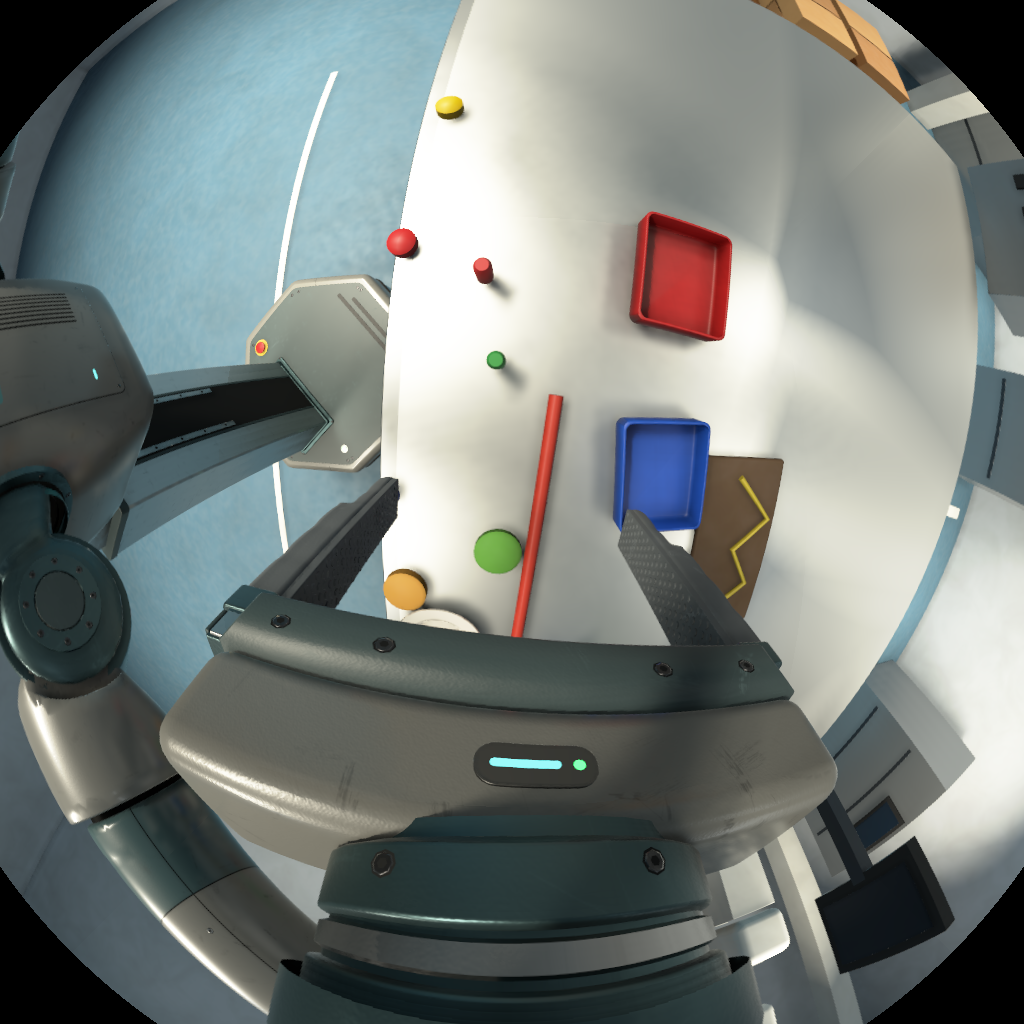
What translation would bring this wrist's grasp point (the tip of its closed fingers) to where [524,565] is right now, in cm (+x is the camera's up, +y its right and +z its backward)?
(-5.5, 1.3, -17.9)

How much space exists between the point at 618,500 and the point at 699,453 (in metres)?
0.10

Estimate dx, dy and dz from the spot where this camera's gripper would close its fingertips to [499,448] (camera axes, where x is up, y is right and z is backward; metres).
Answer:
(0.061, -0.012, -0.145)

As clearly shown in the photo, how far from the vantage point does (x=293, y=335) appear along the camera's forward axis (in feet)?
2.69

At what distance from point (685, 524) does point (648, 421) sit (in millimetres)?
119

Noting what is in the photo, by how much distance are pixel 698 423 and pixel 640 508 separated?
10.6cm

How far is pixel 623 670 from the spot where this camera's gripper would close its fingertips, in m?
0.14

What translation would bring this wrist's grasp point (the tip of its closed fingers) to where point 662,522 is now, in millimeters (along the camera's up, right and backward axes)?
(-10, 156, -159)

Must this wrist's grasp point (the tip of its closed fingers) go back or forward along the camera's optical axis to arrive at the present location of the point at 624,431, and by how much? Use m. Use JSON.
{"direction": "forward", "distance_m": 0.109}

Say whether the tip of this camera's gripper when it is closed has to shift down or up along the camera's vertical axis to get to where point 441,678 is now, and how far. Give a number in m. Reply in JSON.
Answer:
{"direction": "down", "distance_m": 0.030}

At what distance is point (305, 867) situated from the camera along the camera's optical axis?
6.054 feet

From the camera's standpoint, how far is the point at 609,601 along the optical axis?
1.375 feet

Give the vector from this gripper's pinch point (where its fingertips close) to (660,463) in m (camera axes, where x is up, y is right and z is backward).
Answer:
(0.049, 0.149, -0.146)

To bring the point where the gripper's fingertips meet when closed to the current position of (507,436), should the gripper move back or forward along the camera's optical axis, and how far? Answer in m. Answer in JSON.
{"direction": "forward", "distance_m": 0.141}

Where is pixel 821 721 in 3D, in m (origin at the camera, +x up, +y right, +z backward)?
(-0.498, 0.735, -0.576)

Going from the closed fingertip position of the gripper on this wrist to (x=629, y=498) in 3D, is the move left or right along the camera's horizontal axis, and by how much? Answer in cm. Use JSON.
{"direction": "right", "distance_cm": 11.9}

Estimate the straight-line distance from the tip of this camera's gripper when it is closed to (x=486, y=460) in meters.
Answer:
0.16

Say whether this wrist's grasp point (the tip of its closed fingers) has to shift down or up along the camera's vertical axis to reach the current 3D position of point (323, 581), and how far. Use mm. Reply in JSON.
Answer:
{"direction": "down", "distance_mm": 23}

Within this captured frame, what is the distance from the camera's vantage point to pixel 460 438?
0.35 m

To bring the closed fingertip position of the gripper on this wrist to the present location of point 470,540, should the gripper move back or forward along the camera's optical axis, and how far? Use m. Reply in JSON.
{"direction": "forward", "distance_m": 0.181}
